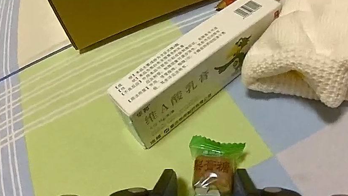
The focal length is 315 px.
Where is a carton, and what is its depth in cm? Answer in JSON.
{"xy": [183, 74], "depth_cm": 17.6}
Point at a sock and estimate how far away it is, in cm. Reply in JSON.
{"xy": [321, 44], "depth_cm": 16.6}
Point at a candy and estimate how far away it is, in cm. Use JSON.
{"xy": [214, 174], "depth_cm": 15.2}
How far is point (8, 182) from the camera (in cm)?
18.6
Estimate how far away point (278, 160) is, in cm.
18.0
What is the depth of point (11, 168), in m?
0.193
